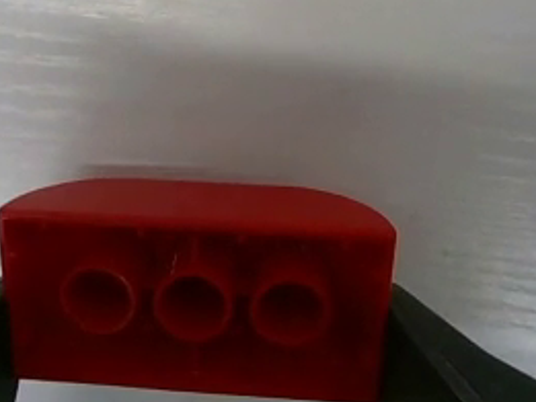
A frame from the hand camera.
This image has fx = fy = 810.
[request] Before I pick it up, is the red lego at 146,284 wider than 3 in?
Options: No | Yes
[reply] No
